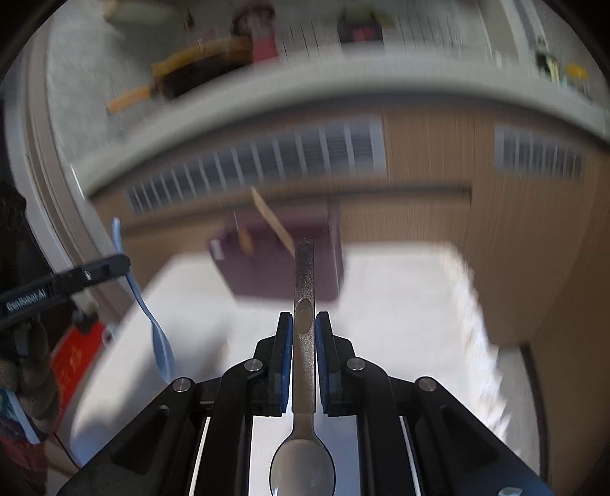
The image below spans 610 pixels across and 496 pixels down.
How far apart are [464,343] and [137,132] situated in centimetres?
63.1

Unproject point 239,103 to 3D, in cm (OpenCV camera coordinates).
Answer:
(-9.3, -22.7, 28.1)

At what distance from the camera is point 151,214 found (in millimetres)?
476

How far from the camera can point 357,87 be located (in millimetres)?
243

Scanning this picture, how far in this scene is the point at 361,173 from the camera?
13.35 inches

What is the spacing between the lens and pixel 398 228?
382mm

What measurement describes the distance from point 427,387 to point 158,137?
485 mm

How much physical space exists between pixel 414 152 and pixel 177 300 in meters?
0.488

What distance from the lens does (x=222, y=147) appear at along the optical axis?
13.84 inches

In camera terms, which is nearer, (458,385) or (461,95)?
(458,385)

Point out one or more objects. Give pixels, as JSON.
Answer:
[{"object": "metal spoon", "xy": [304, 328]}]

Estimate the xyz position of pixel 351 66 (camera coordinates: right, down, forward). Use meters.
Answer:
(0.061, -0.249, 0.224)

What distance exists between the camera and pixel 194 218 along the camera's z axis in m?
0.468

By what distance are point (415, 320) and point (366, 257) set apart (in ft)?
0.506

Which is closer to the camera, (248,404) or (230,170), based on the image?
(248,404)

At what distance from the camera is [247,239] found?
10.80 inches

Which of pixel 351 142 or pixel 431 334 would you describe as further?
pixel 351 142

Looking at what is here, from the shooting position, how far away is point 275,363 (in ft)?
0.256
